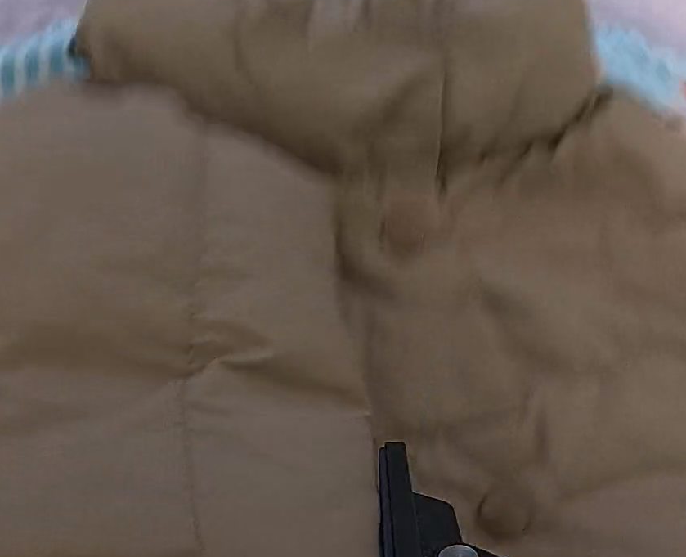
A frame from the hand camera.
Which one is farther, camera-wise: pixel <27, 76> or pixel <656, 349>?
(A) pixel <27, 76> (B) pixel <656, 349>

A

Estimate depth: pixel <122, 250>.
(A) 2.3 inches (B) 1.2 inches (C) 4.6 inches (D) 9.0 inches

C

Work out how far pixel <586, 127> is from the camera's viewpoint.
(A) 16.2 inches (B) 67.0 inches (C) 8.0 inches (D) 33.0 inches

C

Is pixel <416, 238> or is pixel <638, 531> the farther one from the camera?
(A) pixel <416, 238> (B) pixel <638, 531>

A

